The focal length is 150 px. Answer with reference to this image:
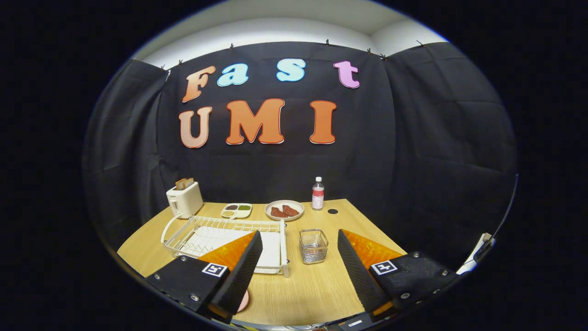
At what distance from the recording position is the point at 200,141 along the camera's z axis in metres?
0.764

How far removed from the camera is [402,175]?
80.0cm

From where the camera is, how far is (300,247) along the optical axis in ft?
1.366

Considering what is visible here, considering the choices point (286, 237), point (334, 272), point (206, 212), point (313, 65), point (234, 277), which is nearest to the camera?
point (234, 277)

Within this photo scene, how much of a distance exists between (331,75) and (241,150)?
2.539ft

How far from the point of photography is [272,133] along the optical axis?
0.800 meters

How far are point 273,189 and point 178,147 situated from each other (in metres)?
0.715

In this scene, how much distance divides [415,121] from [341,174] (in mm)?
629

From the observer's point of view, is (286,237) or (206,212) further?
(206,212)

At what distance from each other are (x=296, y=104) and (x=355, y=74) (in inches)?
20.13

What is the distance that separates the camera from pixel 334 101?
2.589 ft

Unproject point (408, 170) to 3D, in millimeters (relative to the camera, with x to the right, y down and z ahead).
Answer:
(685, -9, 756)

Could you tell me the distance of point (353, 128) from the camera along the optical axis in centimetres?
83.5

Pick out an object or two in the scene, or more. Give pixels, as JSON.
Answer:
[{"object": "light wood-grain table", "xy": [299, 285]}]

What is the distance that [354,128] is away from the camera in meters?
0.836

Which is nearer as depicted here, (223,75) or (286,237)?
(286,237)

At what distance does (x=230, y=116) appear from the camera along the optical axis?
753mm

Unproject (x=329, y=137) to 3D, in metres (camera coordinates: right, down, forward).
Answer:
(0.182, -0.225, 0.838)
